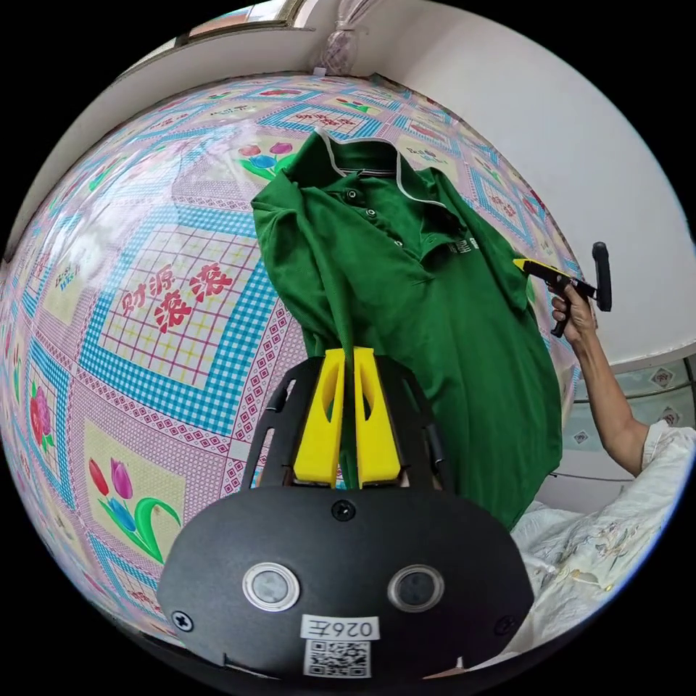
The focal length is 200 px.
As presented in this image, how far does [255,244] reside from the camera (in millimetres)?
186

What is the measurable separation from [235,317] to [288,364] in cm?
6.5

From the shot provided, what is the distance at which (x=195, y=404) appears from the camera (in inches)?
5.45

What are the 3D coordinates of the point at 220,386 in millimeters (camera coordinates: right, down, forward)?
(-112, 28, 148)

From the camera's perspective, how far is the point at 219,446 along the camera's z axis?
137mm

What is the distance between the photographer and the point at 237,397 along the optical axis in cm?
15.1

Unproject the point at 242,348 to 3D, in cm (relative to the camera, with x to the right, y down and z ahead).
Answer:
(-9.5, -0.4, 16.0)

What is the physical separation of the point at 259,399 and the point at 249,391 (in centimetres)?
1.1

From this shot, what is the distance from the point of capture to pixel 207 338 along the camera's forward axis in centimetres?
15.3

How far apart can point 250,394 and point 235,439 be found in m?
0.04

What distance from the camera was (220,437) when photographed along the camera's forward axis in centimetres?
13.9

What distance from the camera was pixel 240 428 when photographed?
0.480 feet

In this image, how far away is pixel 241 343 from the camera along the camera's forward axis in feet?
0.53

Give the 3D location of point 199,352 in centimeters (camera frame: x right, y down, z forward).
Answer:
(-13.4, 0.0, 14.8)

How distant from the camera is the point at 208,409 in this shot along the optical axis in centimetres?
14.1
